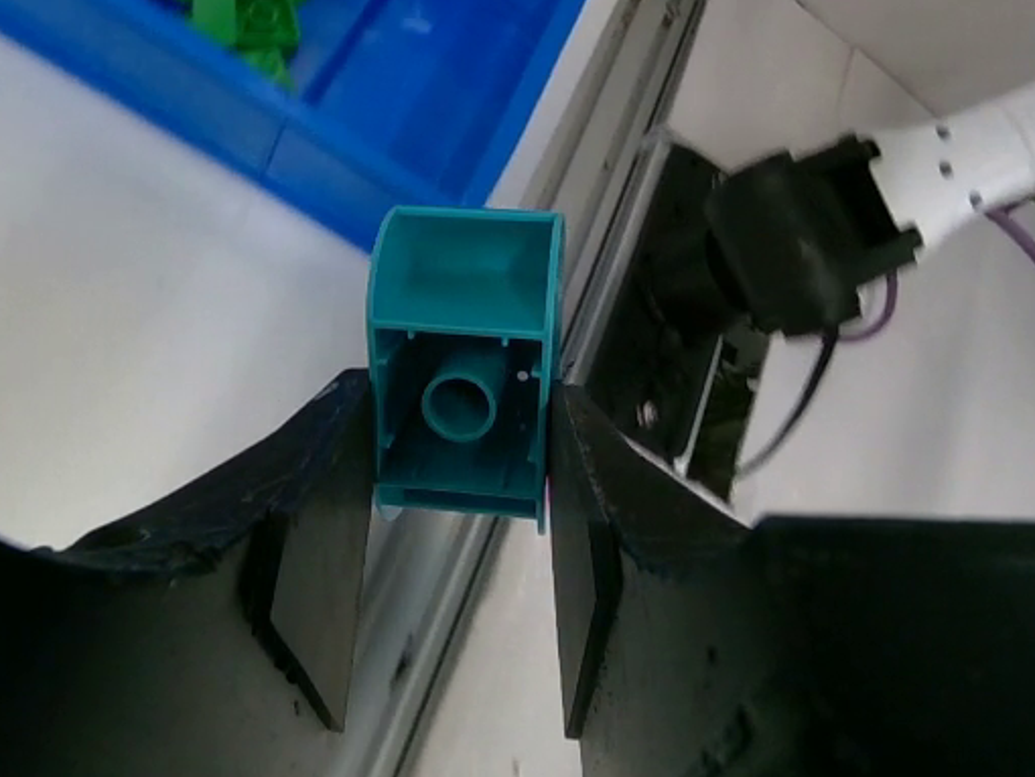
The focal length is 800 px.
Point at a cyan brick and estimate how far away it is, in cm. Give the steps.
Pixel: (463, 347)
Opposite edges: (455, 511), (467, 210)
Apparent span = √((467 − 455)² + (511 − 210)²) = 301 px
Real span ≈ 5.4 cm
Distance = focal length × real span / apparent span = 800 × 5.4 / 301 = 14.4 cm
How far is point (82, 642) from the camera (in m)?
0.048
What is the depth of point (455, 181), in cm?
41.7
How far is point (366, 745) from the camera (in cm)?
35.1
